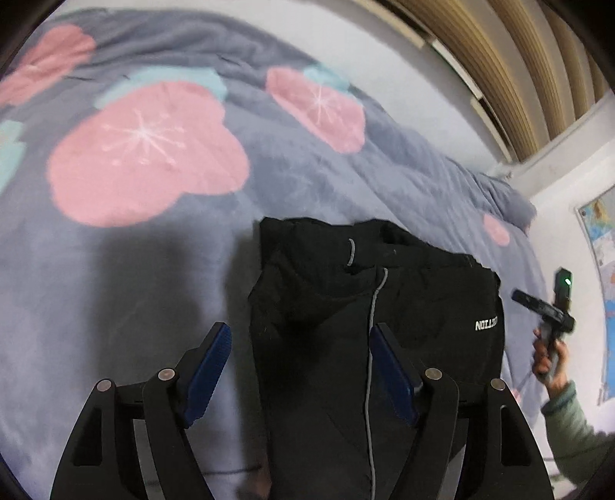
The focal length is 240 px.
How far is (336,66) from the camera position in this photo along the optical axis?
407 mm

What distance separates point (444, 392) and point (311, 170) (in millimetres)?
301

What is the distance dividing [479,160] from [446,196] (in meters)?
0.407

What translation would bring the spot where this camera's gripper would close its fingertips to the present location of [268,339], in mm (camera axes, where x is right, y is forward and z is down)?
(-25, 35, 21)

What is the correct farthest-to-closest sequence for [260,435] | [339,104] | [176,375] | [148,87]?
1. [339,104]
2. [148,87]
3. [260,435]
4. [176,375]

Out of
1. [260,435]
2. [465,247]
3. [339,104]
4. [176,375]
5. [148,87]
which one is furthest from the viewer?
[465,247]

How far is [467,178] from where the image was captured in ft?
2.051

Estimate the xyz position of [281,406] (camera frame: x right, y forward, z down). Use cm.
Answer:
(-1.5, 14.5, 10.2)

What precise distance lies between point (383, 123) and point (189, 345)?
20.92 inches

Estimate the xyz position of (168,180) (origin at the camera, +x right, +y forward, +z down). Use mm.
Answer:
(-135, 201, -82)

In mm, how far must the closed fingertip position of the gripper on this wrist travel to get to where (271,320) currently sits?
48

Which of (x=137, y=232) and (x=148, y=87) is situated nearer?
(x=137, y=232)

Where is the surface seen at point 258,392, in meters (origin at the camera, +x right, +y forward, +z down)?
(-0.036, 0.169, 0.105)

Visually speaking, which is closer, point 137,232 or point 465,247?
point 137,232

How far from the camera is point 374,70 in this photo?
0.411 metres

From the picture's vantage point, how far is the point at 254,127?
0.279m

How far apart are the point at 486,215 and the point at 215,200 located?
82.5cm

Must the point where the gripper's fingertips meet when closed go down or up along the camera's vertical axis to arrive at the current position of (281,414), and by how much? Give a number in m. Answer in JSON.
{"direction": "down", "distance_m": 0.072}

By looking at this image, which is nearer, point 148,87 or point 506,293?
point 148,87

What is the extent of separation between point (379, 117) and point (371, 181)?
0.635 feet

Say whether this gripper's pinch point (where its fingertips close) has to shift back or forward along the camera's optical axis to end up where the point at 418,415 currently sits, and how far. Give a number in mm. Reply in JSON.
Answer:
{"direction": "back", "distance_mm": 75}

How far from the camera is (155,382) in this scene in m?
0.061

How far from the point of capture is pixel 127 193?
6.86 inches

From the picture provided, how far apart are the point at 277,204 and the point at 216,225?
0.079 metres

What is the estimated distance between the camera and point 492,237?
58.5 centimetres

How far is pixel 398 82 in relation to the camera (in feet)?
1.441

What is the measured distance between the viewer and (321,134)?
0.362 meters
